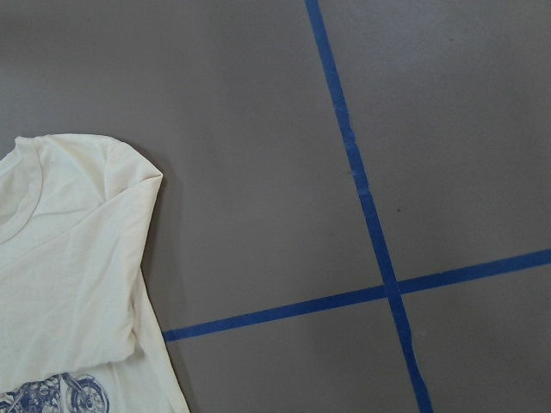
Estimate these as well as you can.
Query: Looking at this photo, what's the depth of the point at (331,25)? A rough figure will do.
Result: I'd estimate 32 centimeters.
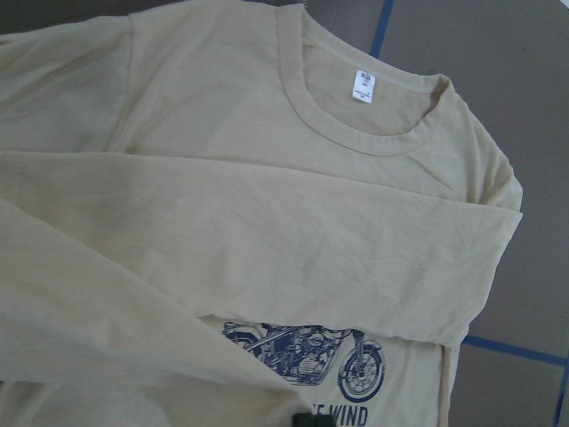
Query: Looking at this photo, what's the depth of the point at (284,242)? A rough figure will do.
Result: I'd estimate 33 centimeters.
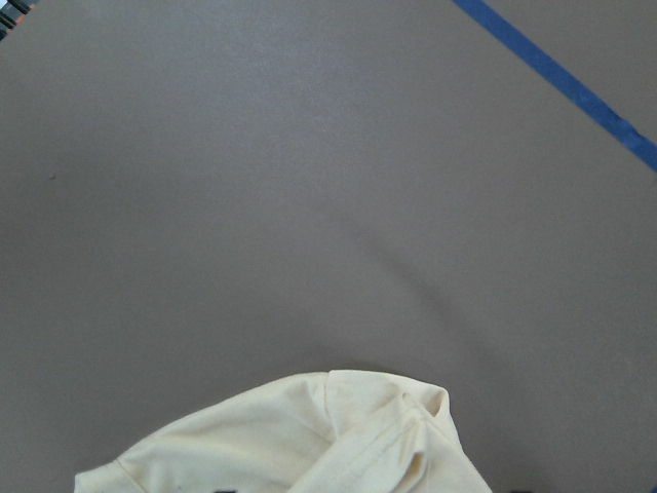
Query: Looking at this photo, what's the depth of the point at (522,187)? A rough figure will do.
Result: I'd estimate 23 centimeters.
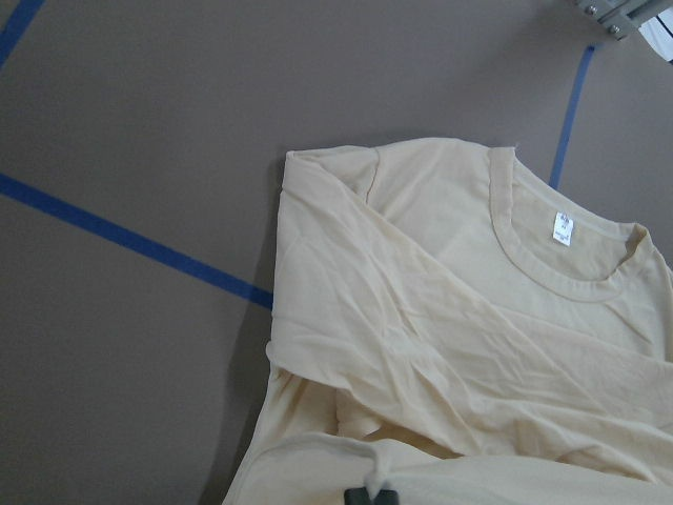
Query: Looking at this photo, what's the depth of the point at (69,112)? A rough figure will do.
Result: I'd estimate 29 centimeters.
